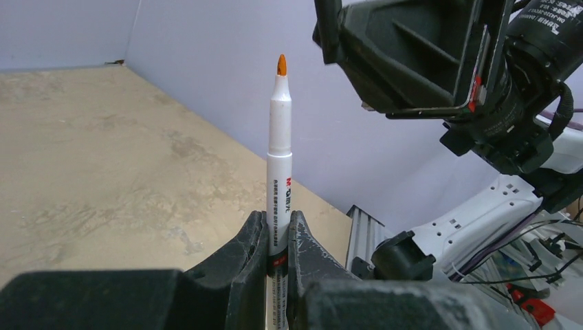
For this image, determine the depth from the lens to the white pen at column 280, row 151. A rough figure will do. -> 11 centimeters.
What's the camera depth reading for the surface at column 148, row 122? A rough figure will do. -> 62 centimeters.
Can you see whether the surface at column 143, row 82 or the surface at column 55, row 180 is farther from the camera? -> The surface at column 143, row 82.
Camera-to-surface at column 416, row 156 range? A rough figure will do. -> 69 centimeters.
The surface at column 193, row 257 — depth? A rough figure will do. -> 42 centimeters.
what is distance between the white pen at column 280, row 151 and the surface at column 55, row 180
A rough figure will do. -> 44 centimeters.
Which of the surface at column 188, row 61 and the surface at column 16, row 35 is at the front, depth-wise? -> The surface at column 16, row 35.
